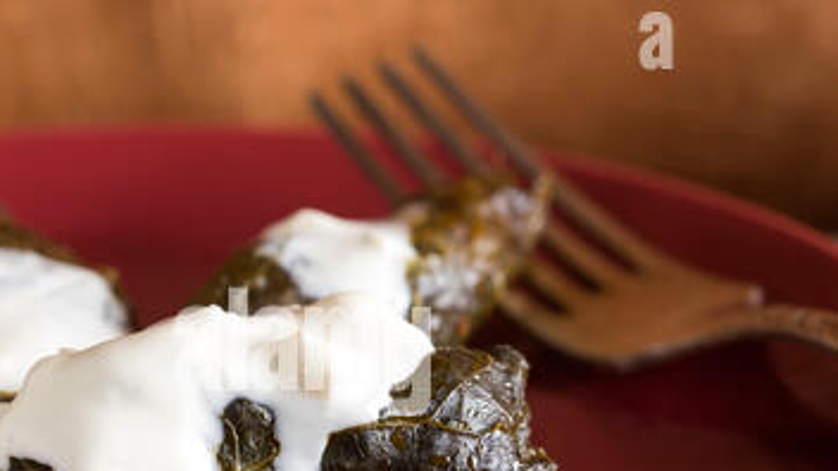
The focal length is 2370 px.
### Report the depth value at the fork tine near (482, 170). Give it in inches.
That's 15.4in.

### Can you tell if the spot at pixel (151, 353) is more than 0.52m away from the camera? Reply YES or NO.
NO

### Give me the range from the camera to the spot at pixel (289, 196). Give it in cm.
About 40.8cm from the camera.

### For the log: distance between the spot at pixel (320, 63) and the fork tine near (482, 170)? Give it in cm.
About 10.4cm.

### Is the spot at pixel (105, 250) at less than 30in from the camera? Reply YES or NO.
YES

